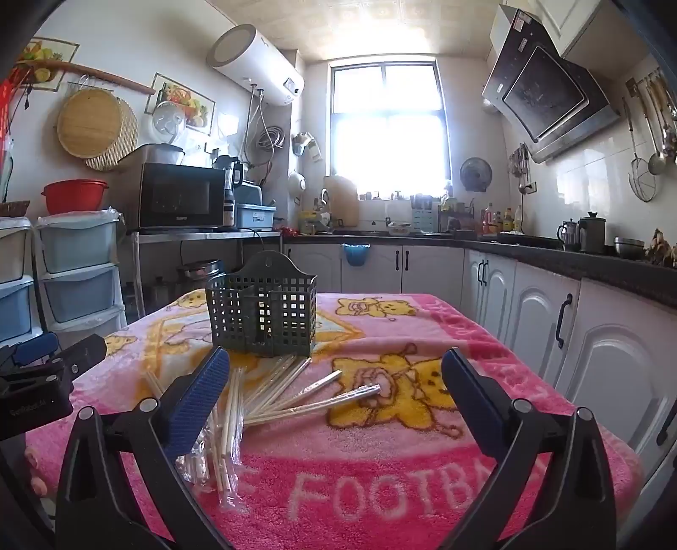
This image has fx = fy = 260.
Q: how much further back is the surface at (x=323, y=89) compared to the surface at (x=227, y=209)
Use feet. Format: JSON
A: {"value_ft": 2.9}
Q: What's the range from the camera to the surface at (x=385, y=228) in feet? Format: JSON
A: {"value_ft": 7.1}
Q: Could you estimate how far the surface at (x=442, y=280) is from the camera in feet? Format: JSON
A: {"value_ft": 5.2}
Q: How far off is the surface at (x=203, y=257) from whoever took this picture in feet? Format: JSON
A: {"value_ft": 5.0}
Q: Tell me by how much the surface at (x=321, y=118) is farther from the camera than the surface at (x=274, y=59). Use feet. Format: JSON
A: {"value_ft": 2.8}
